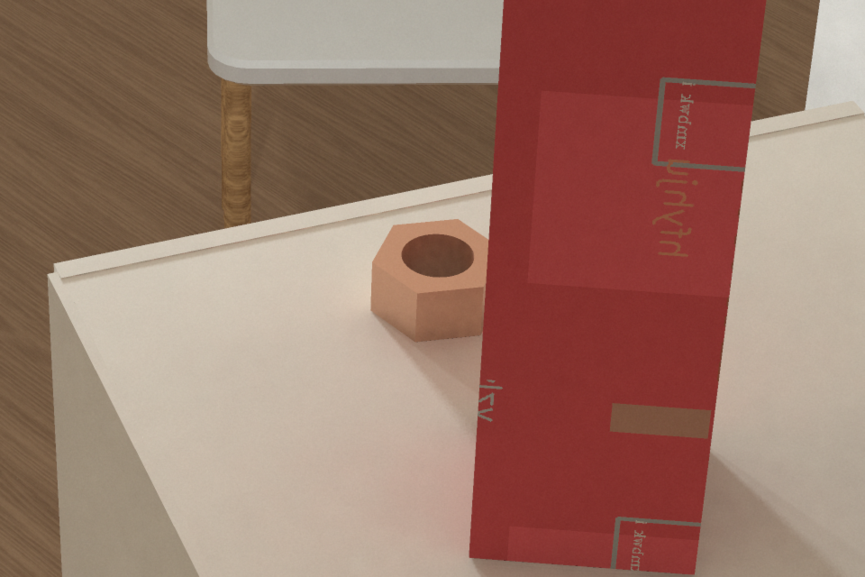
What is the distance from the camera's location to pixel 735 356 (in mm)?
976

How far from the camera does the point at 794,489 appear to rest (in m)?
0.923

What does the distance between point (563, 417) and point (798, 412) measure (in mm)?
127

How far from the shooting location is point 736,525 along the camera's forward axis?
0.909 metres

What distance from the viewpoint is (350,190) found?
3.590m

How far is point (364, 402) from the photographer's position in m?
0.949

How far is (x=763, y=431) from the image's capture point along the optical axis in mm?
945

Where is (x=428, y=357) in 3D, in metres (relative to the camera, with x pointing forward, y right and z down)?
(0.969, -0.001, 0.023)

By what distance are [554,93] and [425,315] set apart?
0.193 metres

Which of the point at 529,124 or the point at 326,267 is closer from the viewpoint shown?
the point at 529,124

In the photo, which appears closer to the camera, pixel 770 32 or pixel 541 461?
pixel 541 461

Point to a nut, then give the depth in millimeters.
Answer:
(432, 279), 969 millimeters

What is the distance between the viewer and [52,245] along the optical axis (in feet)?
11.406

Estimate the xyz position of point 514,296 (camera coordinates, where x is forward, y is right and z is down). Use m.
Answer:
(0.831, 0.023, 0.002)

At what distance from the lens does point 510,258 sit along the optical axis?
823mm

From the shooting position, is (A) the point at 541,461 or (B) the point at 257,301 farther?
(B) the point at 257,301

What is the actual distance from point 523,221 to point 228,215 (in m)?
2.281

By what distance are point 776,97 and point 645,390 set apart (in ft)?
9.779
